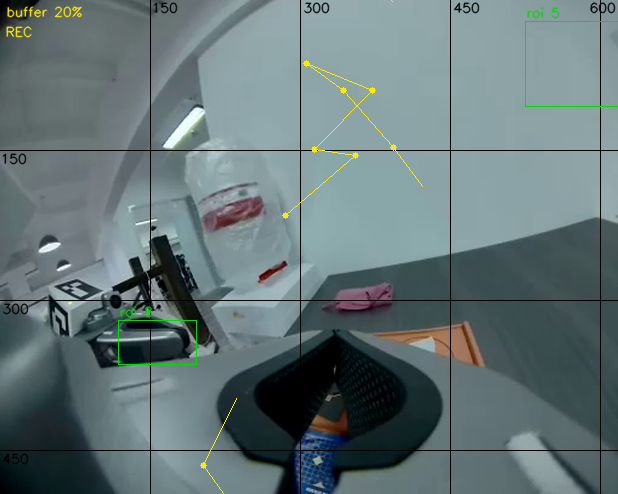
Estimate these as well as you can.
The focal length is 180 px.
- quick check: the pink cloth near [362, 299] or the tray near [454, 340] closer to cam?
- Should be the tray.
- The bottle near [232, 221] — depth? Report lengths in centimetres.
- Estimated at 48.1 cm.
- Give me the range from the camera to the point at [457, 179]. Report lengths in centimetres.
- Approximately 42.3 cm.
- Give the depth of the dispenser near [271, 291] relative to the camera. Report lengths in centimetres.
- Looks like 52.5 cm.
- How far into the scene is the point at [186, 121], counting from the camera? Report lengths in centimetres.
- Looks like 207.9 cm.
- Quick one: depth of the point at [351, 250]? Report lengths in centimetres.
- 65.2 cm, roughly.
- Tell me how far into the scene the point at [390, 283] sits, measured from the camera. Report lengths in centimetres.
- I'd estimate 49.9 cm.
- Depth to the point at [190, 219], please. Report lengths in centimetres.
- Maybe 360.6 cm.
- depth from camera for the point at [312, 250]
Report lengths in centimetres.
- Its depth is about 71.9 cm.
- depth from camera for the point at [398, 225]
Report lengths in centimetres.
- Estimated at 55.2 cm.
